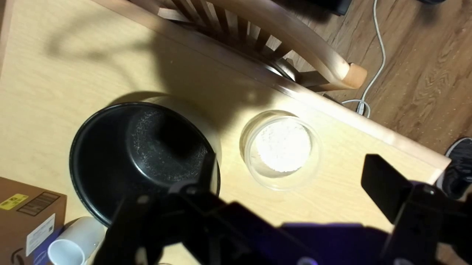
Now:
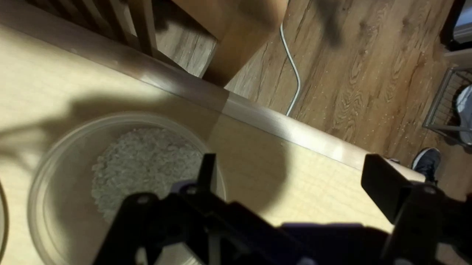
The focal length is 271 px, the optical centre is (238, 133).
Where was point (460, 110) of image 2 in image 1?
out of view
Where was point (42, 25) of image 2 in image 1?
[244, 67]
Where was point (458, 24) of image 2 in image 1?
out of view
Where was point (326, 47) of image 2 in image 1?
[419, 25]
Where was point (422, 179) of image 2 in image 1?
[448, 161]
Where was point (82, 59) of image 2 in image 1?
[259, 83]
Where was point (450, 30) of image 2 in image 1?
out of view
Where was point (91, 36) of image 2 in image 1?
[264, 72]
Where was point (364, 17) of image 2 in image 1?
out of view
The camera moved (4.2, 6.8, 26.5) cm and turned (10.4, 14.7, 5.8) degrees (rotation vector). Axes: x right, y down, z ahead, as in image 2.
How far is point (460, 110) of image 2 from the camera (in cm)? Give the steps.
Same point in image 1: out of view, so can't triangulate
Estimated depth ~ 126.9 cm
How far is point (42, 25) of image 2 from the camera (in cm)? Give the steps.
Same point in image 1: (244, 67)
Lens distortion: small
Corrected for the turn = (244, 67) rotated by (-10.4, -14.7, -5.8) degrees = (170, 120)
Parallax in x = 170 - 42 = 128 px
Pixels from centre = 170 - 238 = -68 px
Depth = (focal length * move right - pixels from centre * move ahead) / parallax = (271 * 4.2 - (-68) * 26.5) / 128 = (1138.2 - (-1802)) / 128 = 2940.2 / 128 = 23.0 cm
